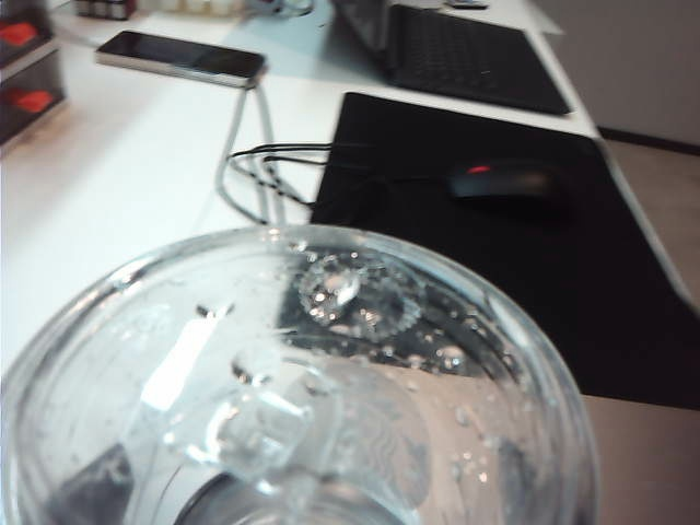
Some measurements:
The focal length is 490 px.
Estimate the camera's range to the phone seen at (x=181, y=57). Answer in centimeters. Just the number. 51.7
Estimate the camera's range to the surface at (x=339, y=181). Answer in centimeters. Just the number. 40.4
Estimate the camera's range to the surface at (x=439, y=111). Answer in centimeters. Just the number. 53.7
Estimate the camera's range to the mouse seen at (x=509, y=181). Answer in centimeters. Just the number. 40.3
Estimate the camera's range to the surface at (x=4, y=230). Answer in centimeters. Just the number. 31.0
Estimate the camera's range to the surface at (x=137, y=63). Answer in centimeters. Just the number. 49.7
